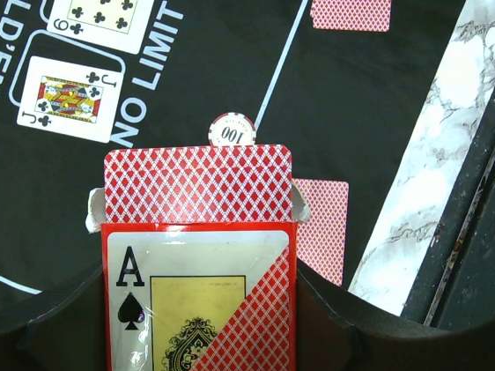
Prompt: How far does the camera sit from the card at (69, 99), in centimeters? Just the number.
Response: 30.4

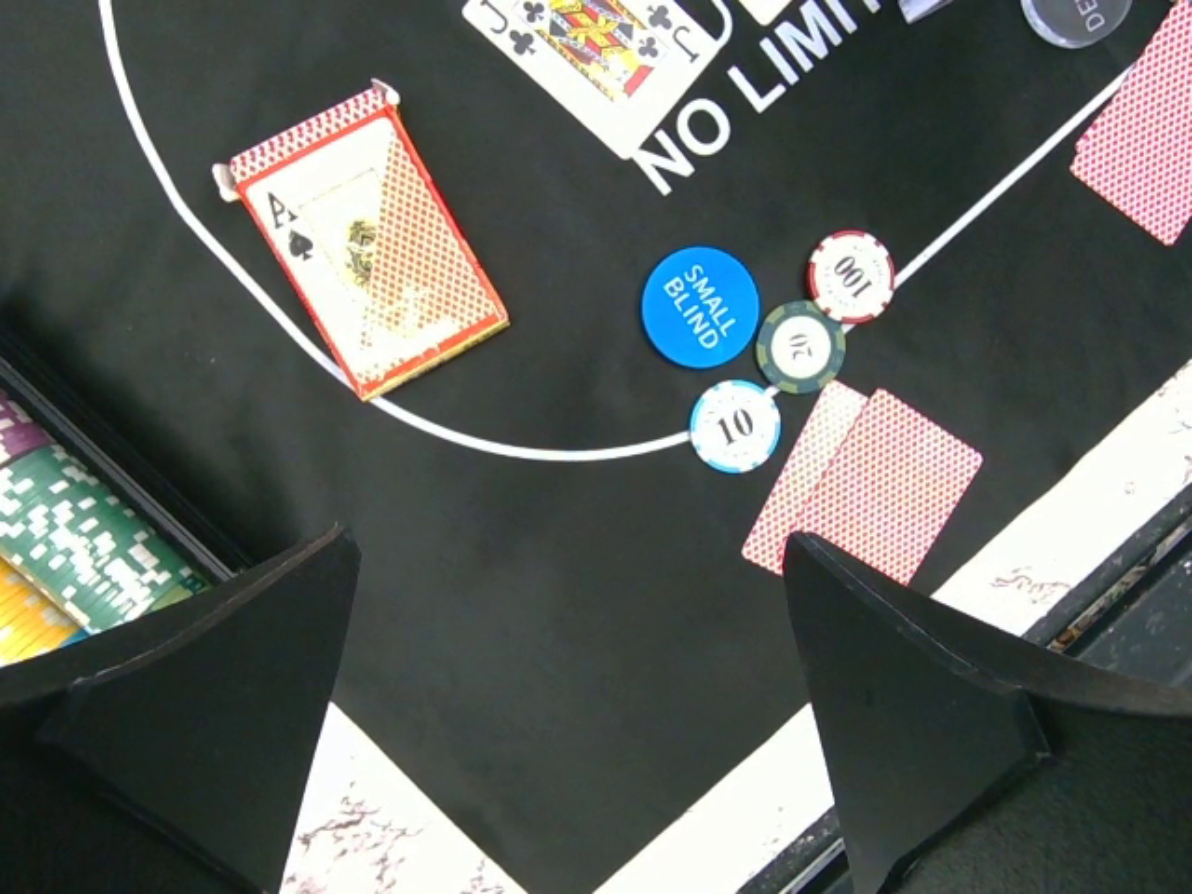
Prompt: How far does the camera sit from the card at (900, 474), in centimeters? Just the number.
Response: 32.9

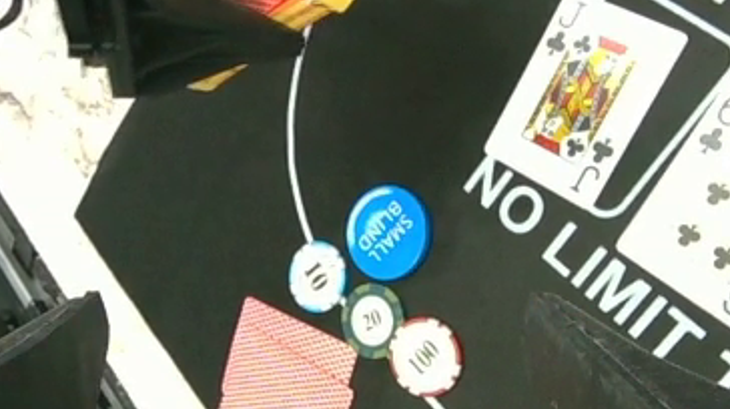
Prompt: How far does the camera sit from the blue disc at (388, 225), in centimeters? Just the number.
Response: 41.9

